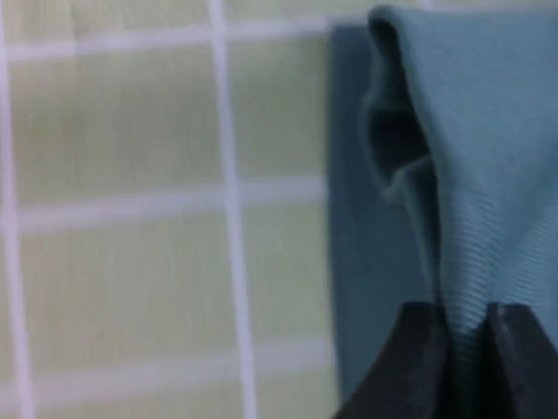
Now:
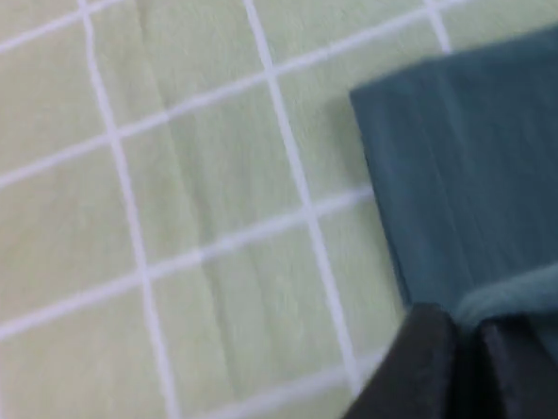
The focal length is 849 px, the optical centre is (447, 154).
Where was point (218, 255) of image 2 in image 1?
[111, 219]
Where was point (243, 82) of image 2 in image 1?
[182, 35]
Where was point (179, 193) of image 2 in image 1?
[75, 140]
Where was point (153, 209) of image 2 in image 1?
[37, 151]
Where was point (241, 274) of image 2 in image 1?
[136, 250]
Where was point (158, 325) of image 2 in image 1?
[17, 288]
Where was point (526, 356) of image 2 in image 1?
on the gripper
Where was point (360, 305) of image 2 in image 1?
[271, 313]
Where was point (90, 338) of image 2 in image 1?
out of view
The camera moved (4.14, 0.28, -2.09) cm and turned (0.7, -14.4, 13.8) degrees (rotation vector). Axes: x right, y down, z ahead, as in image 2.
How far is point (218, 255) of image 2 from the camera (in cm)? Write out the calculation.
Same point in image 1: (111, 219)
Lens distortion: small
With the camera's turn undone = (111, 219) rotated by (-0.7, 14.4, -13.8) degrees = (362, 274)
Disparity in x = 362 - 218 = 144 px
Pixels from centre = 362 - 447 = -85 px
Depth = (focal length * move right - pixels from centre * move ahead) / disparity = (849 * 4.14 - (-85) * (-2.09)) / 144 = (3514.86 - 177.65) / 144 = 3337.21 / 144 = 23.2 cm
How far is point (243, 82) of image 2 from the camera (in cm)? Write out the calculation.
Same point in image 1: (182, 35)
Lens distortion: small
With the camera's turn undone = (182, 35) rotated by (-0.7, 14.4, -13.8) degrees = (384, 89)
Disparity in x = 384 - 243 = 141 px
Pixels from centre = 384 - 447 = -63 px
Depth = (focal length * move right - pixels from centre * move ahead) / disparity = (849 * 4.14 - (-63) * (-2.09)) / 141 = (3514.86 - 131.67) / 141 = 3383.19 / 141 = 24.0 cm
